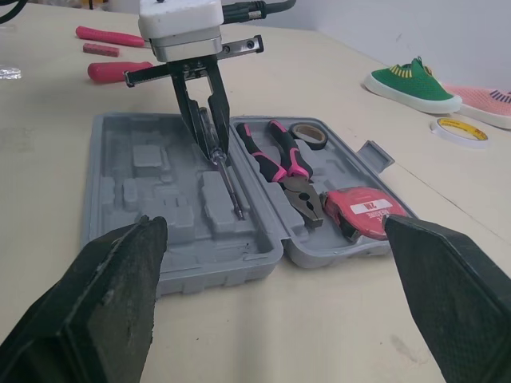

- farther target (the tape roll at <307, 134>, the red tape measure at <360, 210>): The tape roll
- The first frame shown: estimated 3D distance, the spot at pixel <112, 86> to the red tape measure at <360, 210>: 13.0 in
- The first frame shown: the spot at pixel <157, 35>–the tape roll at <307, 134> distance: 7.9 in
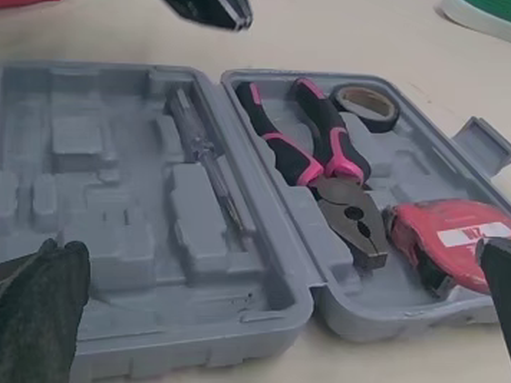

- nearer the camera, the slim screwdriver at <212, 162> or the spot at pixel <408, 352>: The spot at pixel <408, 352>
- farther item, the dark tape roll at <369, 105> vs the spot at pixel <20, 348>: The dark tape roll at <369, 105>
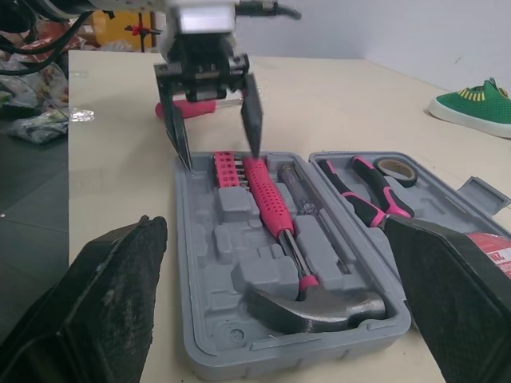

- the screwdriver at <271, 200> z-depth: 9.3 in
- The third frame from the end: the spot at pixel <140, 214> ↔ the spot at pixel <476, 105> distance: 26.4 in
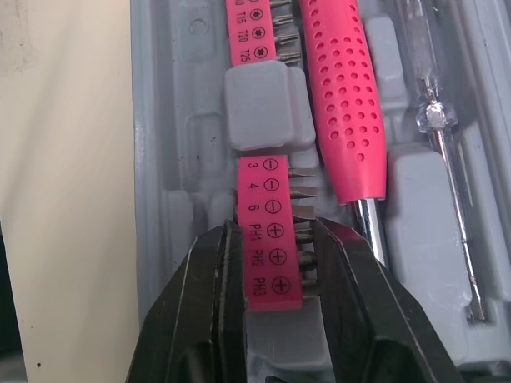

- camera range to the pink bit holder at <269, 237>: 3.8 in
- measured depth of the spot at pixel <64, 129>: 5.1 in
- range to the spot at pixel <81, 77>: 5.3 in
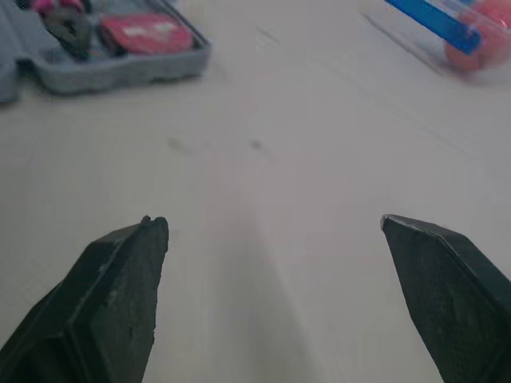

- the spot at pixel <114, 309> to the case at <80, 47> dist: 7.7 in
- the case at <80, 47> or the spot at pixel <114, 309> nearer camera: The spot at pixel <114, 309>
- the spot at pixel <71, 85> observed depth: 7.2 in
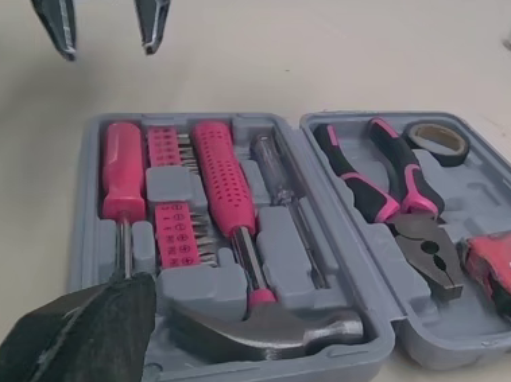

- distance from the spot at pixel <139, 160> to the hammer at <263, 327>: 5.0 in
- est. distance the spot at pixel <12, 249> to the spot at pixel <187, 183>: 3.2 in
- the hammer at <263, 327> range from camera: 7.5 in
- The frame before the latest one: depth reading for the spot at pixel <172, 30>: 8.7 in
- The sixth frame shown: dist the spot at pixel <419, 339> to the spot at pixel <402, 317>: 0.5 in
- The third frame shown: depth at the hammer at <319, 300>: 6.4 in
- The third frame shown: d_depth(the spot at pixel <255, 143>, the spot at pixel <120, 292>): 7.9 in
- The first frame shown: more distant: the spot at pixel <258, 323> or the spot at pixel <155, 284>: The spot at pixel <258, 323>
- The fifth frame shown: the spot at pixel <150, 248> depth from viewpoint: 3.3 in
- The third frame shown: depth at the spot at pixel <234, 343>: 5.8 in
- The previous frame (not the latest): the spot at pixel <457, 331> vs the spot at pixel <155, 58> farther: The spot at pixel <155, 58>
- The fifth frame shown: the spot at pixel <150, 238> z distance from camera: 3.3 in
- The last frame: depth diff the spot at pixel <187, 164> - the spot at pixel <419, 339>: 4.0 in
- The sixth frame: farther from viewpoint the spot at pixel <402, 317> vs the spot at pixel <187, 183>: The spot at pixel <187, 183>
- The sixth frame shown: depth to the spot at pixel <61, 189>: 11.1 in
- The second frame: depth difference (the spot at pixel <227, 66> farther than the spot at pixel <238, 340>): 8.0 in
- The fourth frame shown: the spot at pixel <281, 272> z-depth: 3.7 in
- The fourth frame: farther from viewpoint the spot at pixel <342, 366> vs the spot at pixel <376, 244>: The spot at pixel <376, 244>
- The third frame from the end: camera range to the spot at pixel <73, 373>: 4.3 in
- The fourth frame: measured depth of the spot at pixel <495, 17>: 4.1 in
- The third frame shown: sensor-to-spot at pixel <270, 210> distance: 8.9 in
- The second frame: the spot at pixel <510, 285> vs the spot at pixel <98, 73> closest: The spot at pixel <510, 285>
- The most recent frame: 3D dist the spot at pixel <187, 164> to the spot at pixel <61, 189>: 2.5 in
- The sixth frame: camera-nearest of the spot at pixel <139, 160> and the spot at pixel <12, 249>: The spot at pixel <12, 249>
